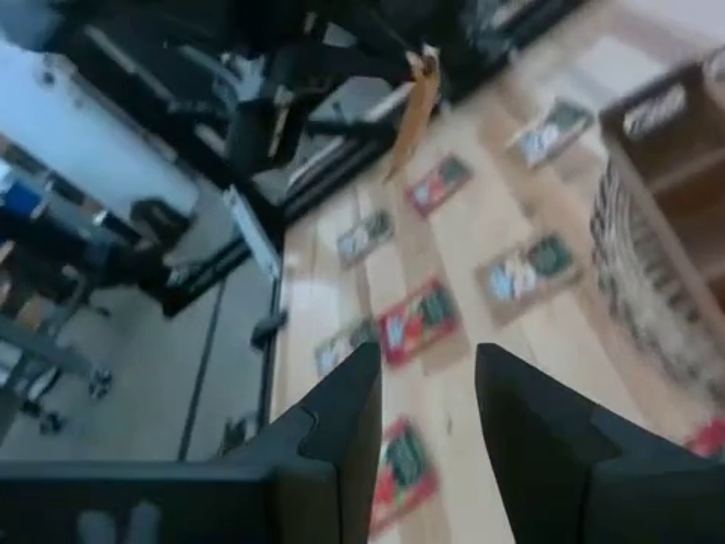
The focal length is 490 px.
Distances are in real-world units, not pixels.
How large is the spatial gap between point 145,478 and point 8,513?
1.1 centimetres

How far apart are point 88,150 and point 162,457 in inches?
106.71

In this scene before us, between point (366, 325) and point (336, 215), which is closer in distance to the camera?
point (366, 325)

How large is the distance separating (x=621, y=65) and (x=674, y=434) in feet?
1.24

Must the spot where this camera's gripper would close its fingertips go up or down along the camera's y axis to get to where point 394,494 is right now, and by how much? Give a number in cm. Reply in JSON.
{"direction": "down", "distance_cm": 14.0}

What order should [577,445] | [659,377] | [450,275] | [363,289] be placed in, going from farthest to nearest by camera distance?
[363,289] > [450,275] > [659,377] > [577,445]

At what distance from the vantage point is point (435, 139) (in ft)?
2.08

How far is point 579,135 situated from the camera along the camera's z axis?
17.94 inches

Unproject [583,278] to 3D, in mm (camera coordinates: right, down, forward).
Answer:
(164, 5, 356)

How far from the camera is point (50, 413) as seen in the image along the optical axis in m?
3.50

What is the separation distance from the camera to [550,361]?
1.095 ft

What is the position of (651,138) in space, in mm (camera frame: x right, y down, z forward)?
(212, -98, 350)

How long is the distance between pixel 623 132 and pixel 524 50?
1.079ft

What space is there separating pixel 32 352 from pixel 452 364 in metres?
3.73

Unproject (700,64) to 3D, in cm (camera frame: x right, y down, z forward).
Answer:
(22.3, -13.7, 31.3)

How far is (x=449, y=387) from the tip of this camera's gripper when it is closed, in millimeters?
284

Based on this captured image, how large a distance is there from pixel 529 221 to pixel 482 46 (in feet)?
1.06

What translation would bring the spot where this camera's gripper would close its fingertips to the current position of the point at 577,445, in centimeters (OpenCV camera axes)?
(1.3, 0.3, -4.6)

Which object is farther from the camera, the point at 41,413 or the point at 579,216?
the point at 41,413

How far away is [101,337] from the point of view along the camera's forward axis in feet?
13.53

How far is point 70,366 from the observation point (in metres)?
3.40

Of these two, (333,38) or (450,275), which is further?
(450,275)

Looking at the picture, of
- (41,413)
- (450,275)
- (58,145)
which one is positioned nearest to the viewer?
(450,275)

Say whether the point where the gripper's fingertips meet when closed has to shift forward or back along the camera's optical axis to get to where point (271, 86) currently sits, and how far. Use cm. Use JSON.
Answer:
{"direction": "forward", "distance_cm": 18.3}

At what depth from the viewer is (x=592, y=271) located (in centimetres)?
35.3

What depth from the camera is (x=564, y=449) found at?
64 mm

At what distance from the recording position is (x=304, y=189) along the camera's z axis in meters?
0.78
